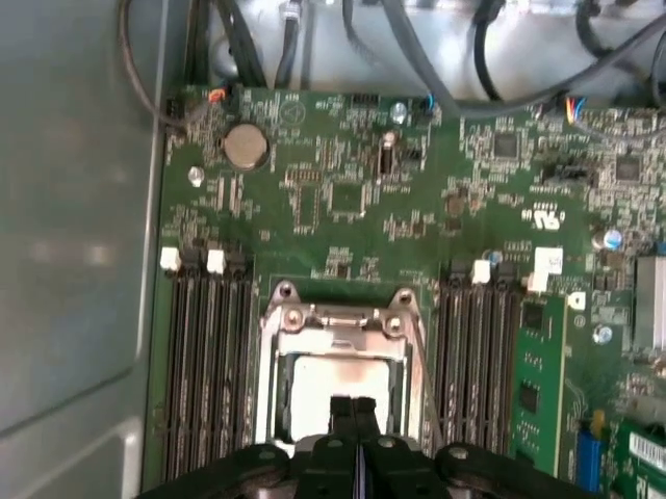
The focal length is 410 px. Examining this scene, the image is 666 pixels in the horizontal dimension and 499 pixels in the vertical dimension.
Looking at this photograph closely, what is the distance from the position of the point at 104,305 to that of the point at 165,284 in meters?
0.04

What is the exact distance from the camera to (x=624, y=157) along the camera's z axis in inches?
7.60

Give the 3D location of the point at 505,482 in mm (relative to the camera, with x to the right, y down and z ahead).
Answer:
(40, 52, 93)

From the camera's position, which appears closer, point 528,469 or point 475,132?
point 528,469

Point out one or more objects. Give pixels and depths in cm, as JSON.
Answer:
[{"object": "windowed silver cpu cover", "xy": [337, 321], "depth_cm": 18.7}, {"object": "flat silver-grey cpu", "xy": [312, 385], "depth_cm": 18.4}]

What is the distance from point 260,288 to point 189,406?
0.210 feet

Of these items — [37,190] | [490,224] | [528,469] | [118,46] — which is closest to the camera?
[528,469]

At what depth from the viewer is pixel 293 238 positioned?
19.5 cm

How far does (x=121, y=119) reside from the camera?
163mm

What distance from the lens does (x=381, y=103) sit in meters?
0.20

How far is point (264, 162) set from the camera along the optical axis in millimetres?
196

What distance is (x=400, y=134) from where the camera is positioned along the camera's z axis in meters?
0.20

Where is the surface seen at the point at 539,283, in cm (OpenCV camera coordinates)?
(8.7, 1.2, 17.1)

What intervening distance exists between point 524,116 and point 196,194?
161mm

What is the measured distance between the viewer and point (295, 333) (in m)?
0.19

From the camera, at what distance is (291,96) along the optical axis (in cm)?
19.7

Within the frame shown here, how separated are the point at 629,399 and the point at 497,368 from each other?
0.210 feet

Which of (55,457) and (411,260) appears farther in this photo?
(411,260)
